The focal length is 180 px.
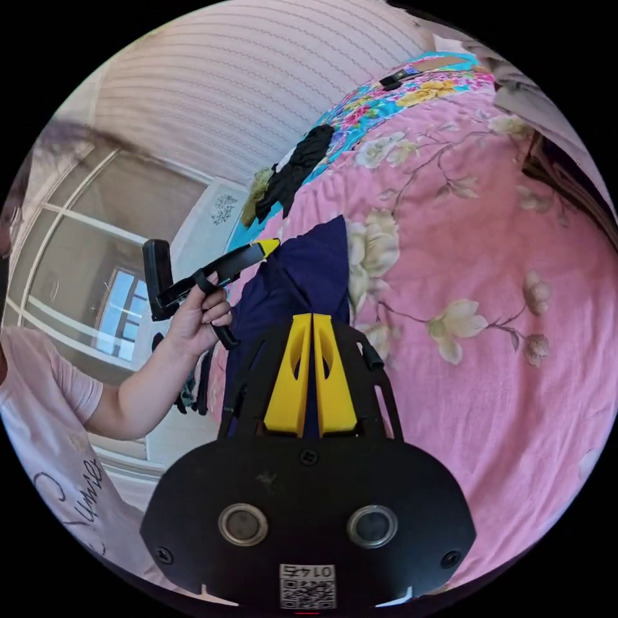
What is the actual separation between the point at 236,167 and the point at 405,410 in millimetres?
2007

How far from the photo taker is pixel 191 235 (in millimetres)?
1165

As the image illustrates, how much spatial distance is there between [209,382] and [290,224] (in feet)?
2.268

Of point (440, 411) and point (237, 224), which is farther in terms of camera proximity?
point (237, 224)

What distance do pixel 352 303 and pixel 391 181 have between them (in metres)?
0.200

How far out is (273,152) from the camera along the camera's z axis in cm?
116.6

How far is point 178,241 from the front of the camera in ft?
3.627

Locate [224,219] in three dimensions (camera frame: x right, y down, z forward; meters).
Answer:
(-0.703, -0.813, 1.329)

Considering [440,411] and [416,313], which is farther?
[416,313]

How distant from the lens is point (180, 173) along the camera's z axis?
1204 mm

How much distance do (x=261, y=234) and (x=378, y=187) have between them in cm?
51.8

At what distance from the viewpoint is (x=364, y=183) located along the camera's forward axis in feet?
0.844

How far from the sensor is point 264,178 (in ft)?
3.009

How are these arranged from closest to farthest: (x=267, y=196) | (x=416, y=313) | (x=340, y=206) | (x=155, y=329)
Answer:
(x=416, y=313) → (x=340, y=206) → (x=267, y=196) → (x=155, y=329)

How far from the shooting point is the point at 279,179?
0.707 meters

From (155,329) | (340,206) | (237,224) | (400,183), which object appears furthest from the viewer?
(237,224)

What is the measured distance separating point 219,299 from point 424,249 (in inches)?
10.06

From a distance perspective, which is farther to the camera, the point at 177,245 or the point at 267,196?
the point at 177,245

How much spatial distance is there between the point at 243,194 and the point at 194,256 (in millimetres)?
814

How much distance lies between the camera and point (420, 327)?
14.2 cm

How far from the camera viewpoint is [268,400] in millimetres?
67

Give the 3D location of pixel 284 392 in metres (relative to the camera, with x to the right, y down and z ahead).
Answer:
(-0.009, 0.031, 0.070)

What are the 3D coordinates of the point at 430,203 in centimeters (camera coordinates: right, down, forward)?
(14.6, -13.2, 16.0)
